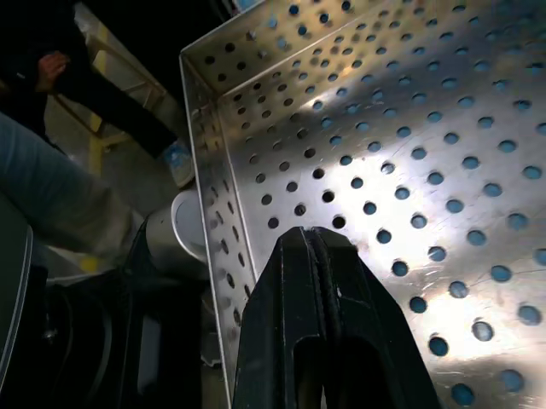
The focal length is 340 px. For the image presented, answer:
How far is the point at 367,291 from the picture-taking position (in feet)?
0.22

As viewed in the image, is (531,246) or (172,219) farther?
(172,219)

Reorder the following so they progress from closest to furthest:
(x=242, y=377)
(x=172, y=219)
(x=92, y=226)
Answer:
1. (x=242, y=377)
2. (x=172, y=219)
3. (x=92, y=226)

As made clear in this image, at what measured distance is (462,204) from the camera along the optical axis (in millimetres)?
158

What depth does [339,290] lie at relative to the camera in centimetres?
6.7

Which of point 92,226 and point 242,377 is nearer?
point 242,377

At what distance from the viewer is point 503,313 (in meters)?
0.13

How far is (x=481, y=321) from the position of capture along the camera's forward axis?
0.14 m

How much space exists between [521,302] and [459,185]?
57 millimetres

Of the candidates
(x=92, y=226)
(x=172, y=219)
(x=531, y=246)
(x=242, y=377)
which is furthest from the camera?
(x=92, y=226)

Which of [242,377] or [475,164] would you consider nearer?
[242,377]

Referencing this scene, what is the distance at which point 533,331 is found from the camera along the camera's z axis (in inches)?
4.88

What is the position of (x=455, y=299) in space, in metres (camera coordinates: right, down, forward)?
(0.079, 0.040, 0.143)

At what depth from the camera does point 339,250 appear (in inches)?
3.09

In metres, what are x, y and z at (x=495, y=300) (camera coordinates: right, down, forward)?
(0.092, 0.039, 0.137)

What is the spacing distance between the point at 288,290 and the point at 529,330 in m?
0.11

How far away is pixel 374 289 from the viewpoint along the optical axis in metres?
0.07

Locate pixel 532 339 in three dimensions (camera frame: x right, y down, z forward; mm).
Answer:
(97, 50, 123)

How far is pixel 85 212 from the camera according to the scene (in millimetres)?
868

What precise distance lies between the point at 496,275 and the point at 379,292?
10.3cm

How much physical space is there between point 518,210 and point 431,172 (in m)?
0.04

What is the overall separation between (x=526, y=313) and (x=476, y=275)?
2.2 centimetres
